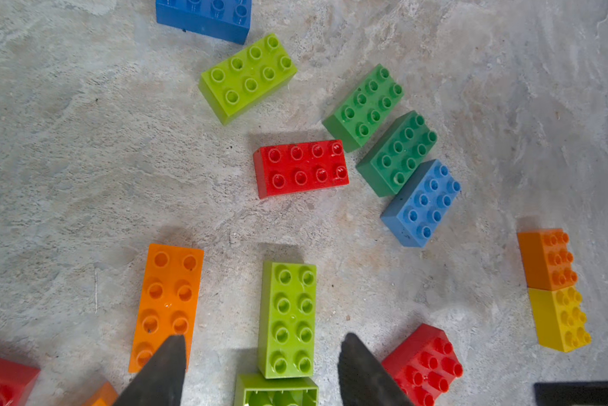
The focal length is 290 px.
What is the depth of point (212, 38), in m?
0.211
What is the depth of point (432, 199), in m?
0.226
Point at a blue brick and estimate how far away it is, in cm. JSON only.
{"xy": [203, 4], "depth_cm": 19.3}
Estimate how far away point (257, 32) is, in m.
0.223
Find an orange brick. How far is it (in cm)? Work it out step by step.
Location: (174, 264)
Edges: (139, 307), (195, 315)
Size in the image = √((195 − 139)² + (315 − 307)²) = 57 px
True size ≈ 3.0 cm
Depth = focal length × true size ÷ size in the image = 290 × 3.0 ÷ 57 = 15.3 cm
